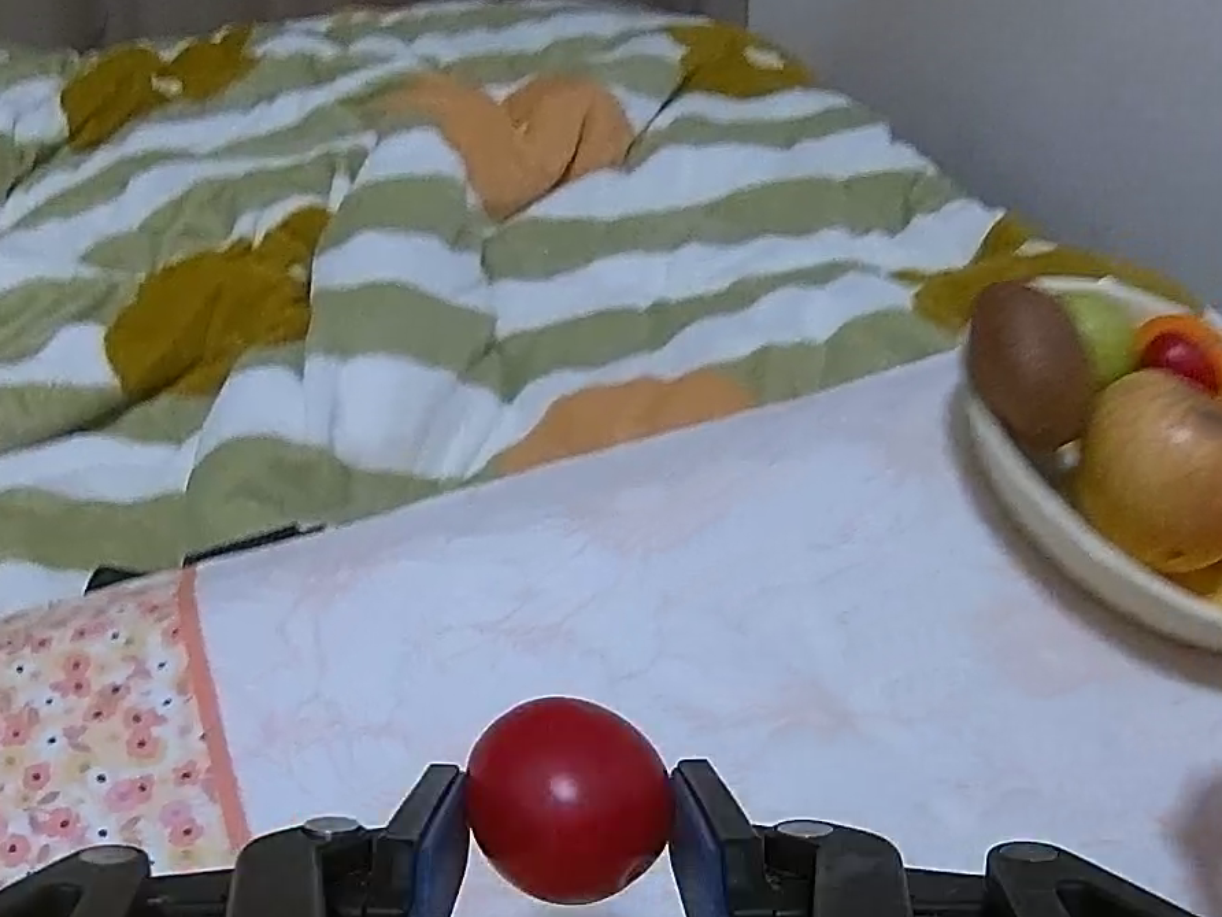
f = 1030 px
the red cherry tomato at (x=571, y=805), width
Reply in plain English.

Somewhere near 29 mm.

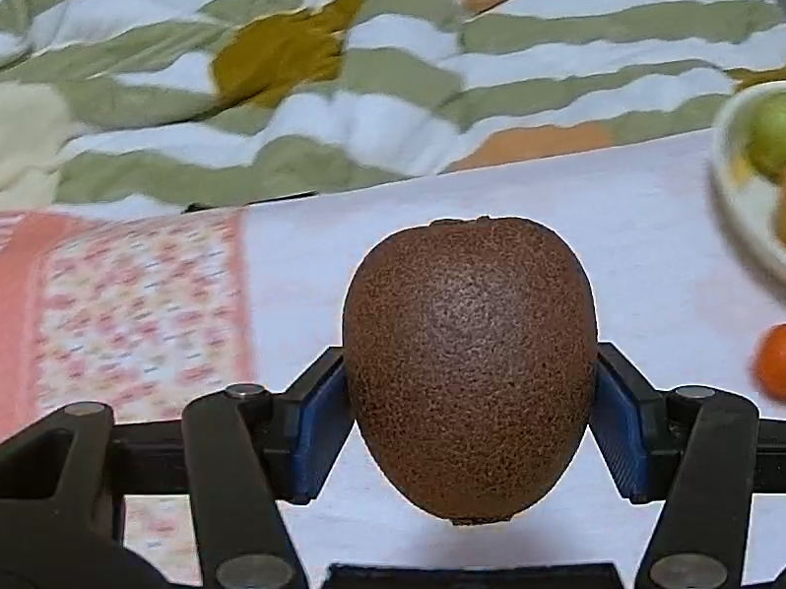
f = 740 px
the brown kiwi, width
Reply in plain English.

Somewhere near 46 mm.

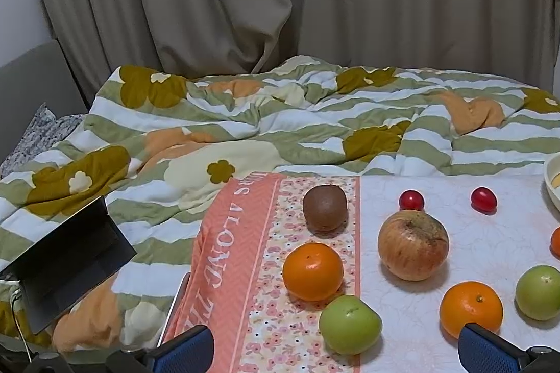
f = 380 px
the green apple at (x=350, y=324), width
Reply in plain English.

Somewhere near 50 mm.

